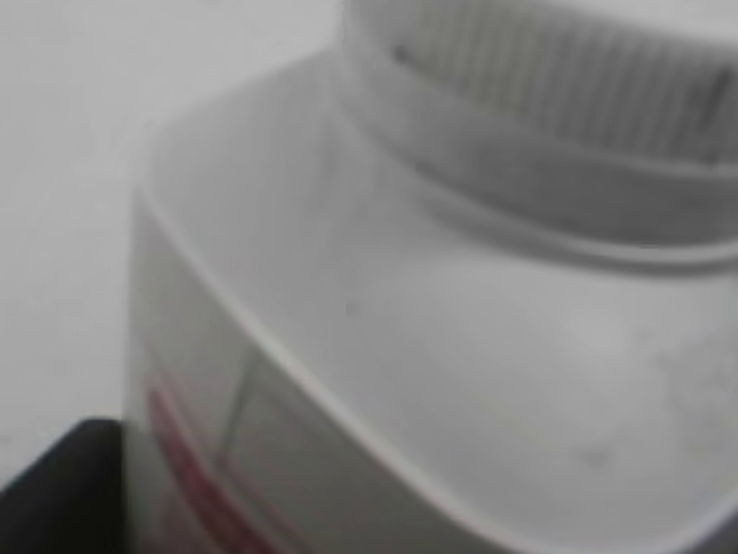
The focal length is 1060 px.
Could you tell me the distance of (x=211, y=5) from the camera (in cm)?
29.7

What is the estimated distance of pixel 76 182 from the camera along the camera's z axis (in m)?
0.229

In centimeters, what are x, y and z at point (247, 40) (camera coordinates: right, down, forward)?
(-3.3, -6.5, 28.7)

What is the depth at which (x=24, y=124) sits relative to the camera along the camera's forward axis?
240mm

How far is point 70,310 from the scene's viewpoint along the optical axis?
20.2cm

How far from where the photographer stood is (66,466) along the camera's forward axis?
0.109 m

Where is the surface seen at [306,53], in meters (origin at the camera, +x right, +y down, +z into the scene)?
(-0.017, -0.061, 0.287)

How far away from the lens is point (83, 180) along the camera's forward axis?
0.229 metres

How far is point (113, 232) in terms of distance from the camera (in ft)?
0.719

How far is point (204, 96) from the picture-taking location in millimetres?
262
